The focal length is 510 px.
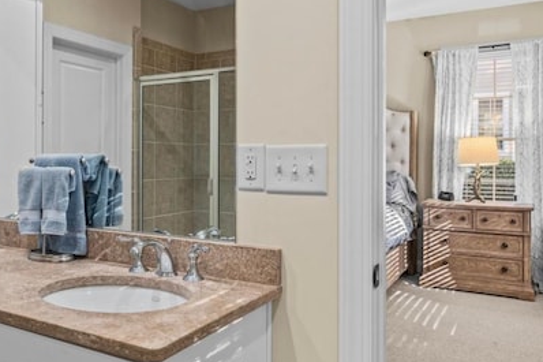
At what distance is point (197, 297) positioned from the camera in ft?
4.19

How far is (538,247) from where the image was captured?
198 inches

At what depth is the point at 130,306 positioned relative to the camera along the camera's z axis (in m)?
1.42

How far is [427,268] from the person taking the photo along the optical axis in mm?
4935

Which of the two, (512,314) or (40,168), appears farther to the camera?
(512,314)

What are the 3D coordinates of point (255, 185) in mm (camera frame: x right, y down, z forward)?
(-47, 11, 1446)

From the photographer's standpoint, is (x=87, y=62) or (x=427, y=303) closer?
(x=87, y=62)

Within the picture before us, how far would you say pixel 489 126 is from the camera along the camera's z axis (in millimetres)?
5263

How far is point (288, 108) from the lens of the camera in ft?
4.59

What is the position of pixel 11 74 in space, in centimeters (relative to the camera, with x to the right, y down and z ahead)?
(-103, -42, 191)

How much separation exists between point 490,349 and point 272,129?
8.64 ft

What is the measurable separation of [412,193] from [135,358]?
14.9 feet

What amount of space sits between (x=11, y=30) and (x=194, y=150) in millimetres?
988

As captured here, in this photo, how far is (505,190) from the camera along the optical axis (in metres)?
5.29

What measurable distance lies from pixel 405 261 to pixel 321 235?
408 cm

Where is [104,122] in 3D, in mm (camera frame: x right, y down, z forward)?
(-577, -202, 1700)

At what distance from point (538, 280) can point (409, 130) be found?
5.79ft

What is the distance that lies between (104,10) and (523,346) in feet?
10.5

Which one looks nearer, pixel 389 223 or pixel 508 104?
pixel 389 223

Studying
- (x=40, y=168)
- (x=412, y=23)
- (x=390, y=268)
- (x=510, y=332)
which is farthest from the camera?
(x=412, y=23)

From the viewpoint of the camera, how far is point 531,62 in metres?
4.99

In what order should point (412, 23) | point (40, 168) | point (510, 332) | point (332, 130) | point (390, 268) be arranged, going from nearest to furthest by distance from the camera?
point (332, 130), point (40, 168), point (510, 332), point (390, 268), point (412, 23)

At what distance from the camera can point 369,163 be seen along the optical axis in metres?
1.32
